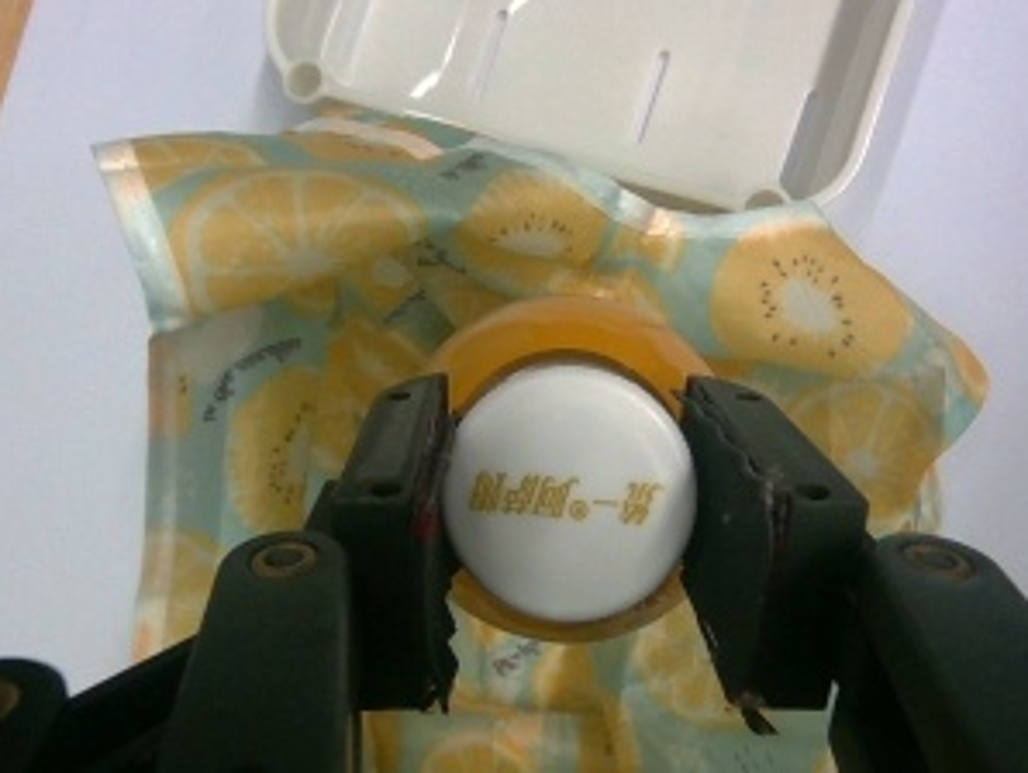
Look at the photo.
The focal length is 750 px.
Operator: Hey, how wide's the white cap?
1) 3.1 centimeters
2) 1.7 centimeters
Robot: 1
Operator: Depth comparison between the cream plastic tray and the white cap: which is farther?
1) the cream plastic tray
2) the white cap
Robot: 1
Operator: Find the distance between the cream plastic tray at pixel (708,94) and the lemon-print cloth at pixel (332,239).
1) 8.7 centimeters
2) 18.0 centimeters
Robot: 2
